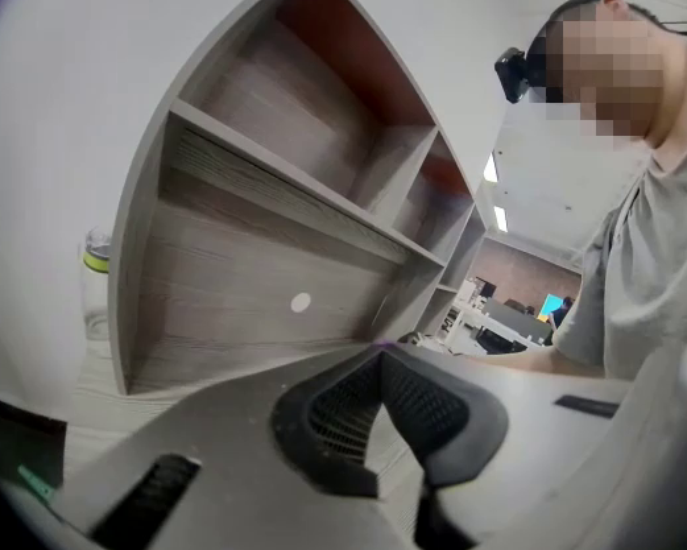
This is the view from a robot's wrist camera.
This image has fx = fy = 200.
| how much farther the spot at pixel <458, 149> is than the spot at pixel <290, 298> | 10.5 centimeters. |
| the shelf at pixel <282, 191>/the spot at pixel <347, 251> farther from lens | The spot at pixel <347, 251>. |
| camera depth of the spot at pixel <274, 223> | 32.1 centimeters. |
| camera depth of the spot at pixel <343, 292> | 50.6 centimeters. |
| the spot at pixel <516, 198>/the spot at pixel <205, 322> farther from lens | The spot at pixel <516, 198>. |
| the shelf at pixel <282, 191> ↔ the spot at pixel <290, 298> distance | 21.8 centimeters. |
